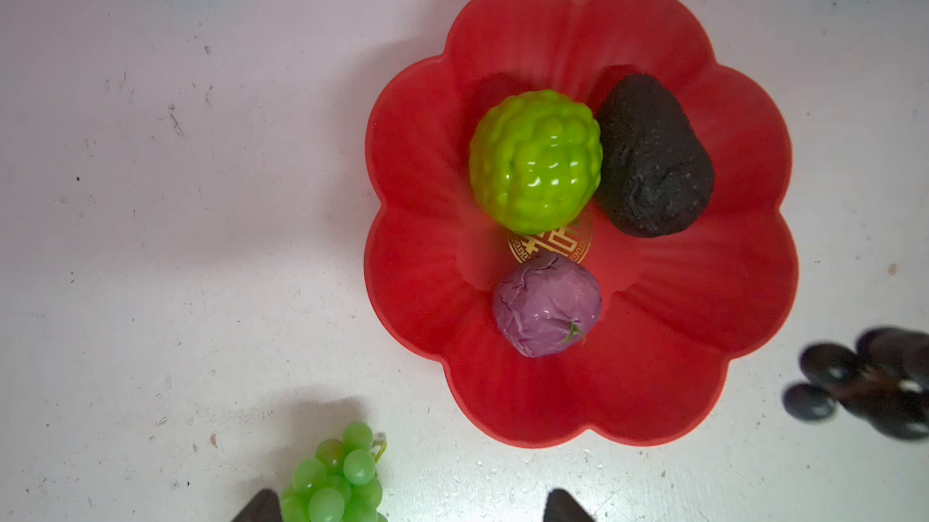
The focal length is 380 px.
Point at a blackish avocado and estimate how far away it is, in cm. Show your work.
Pixel: (653, 195)
Opposite edges: (607, 97), (681, 230)
Size in the image = sqrt((681 - 607)^2 + (230 - 97)^2) = 152 px
Physical size: about 8.8 cm
Distance from the camera = focal length * physical size / size in the image = 380 * 8.8 / 152 = 22.0 cm
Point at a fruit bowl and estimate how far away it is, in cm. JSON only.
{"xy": [699, 290], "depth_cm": 24.9}
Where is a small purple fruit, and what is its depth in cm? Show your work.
Pixel: (547, 301)
Opposite edges: (508, 340), (586, 270)
Size in the image = sqrt((586 - 508)^2 + (340 - 270)^2) = 105 px
Physical size: about 5.7 cm
Distance from the camera = focal length * physical size / size in the image = 380 * 5.7 / 105 = 20.6 cm
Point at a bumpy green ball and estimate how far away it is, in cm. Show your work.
Pixel: (535, 147)
Opposite edges: (470, 170), (602, 154)
Size in the image = sqrt((602 - 470)^2 + (170 - 154)^2) = 133 px
Physical size: about 7.2 cm
Distance from the camera = focal length * physical size / size in the image = 380 * 7.2 / 133 = 20.6 cm
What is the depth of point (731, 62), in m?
0.277
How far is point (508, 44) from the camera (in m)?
0.235
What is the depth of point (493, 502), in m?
0.254
